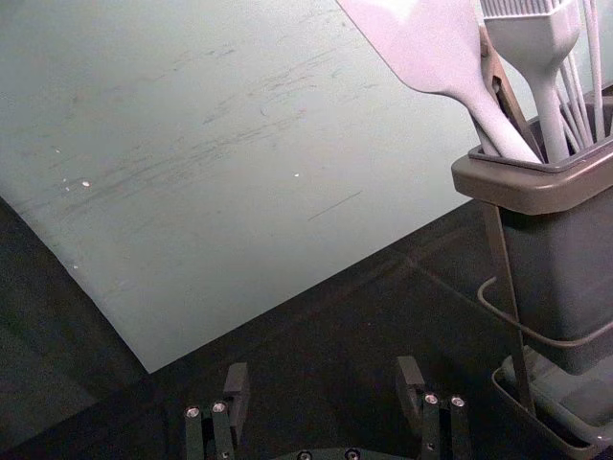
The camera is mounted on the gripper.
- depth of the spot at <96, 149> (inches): 22
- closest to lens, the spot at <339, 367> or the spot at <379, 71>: spot at <339, 367>
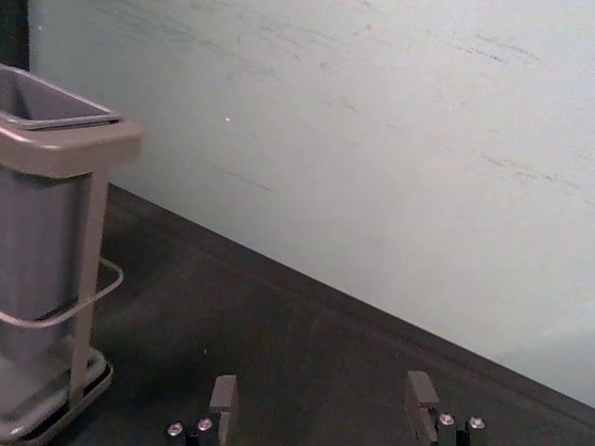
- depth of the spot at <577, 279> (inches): 25
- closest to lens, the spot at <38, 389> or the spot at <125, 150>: spot at <125, 150>
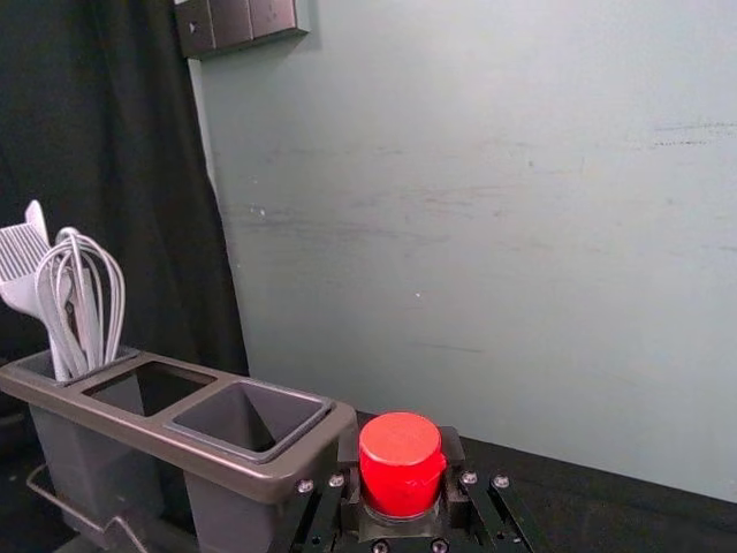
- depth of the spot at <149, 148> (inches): 32
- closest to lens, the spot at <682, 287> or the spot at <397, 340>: spot at <682, 287>
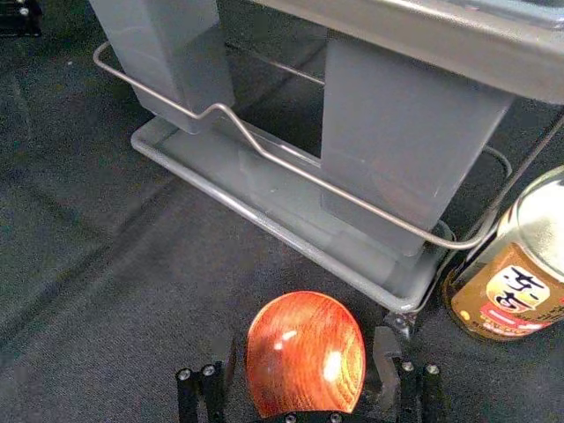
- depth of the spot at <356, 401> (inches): 6
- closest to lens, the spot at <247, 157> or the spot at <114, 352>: spot at <114, 352>
